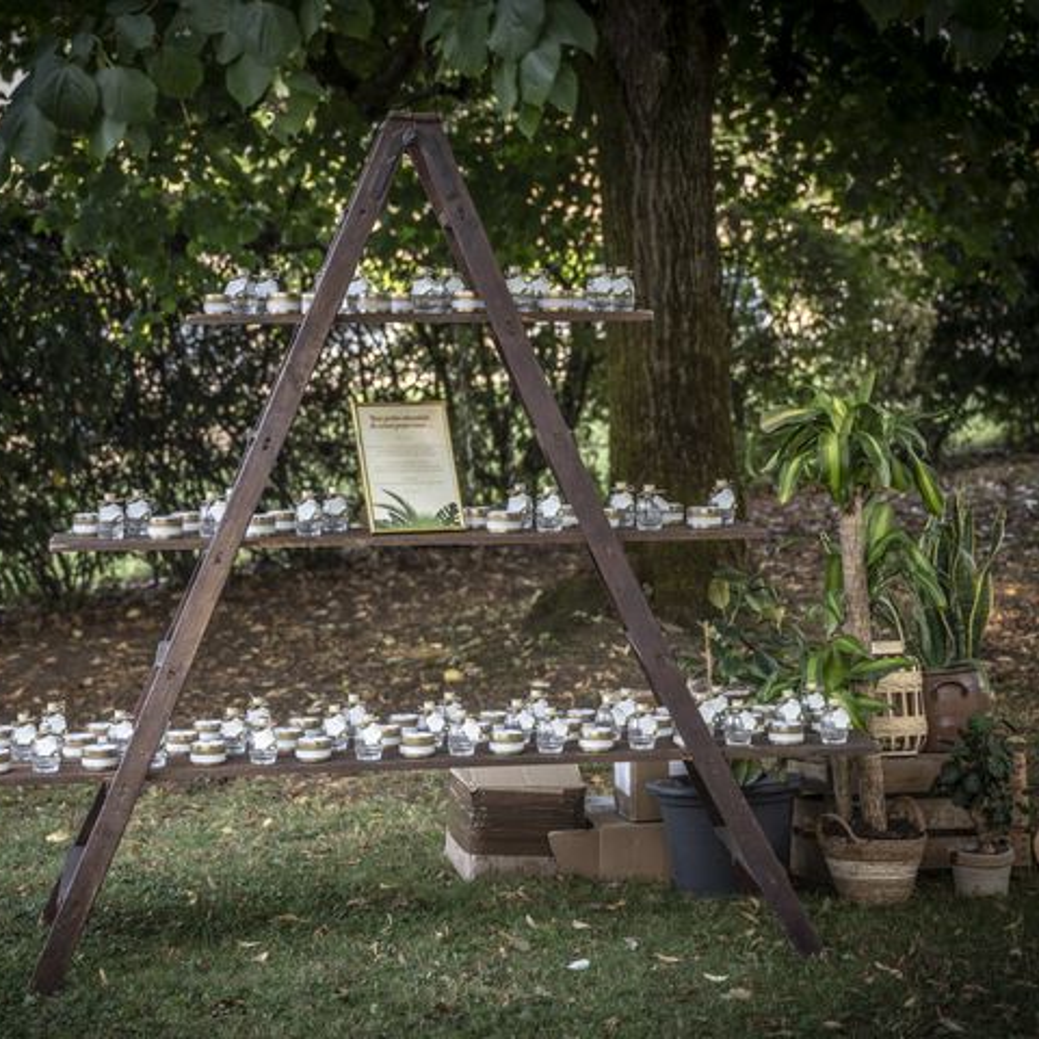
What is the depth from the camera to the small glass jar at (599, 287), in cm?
471.1
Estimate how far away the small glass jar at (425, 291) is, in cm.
452.7
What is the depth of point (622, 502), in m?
4.707
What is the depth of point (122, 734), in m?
4.576
